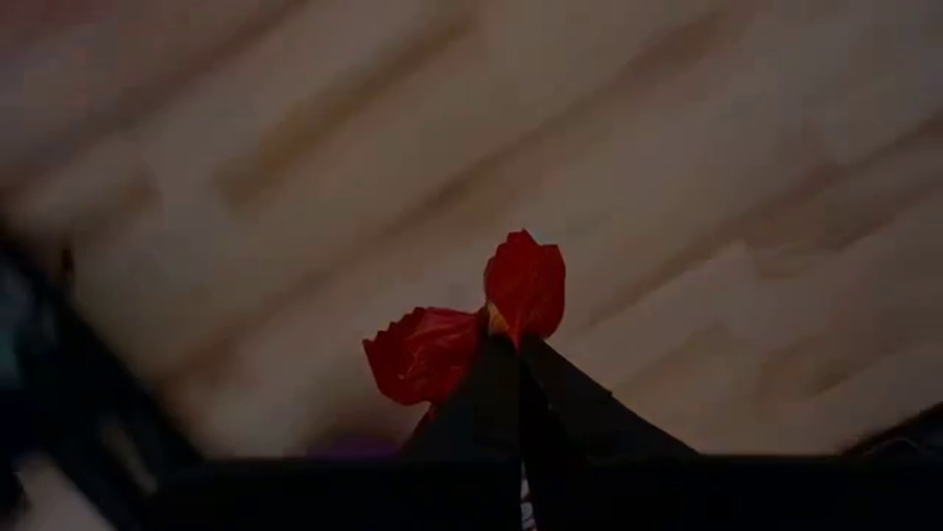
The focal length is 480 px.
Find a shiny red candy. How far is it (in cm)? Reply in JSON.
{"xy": [507, 295], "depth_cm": 11.0}
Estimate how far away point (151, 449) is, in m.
0.34
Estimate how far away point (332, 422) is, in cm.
35.4
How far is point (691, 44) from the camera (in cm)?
30.7
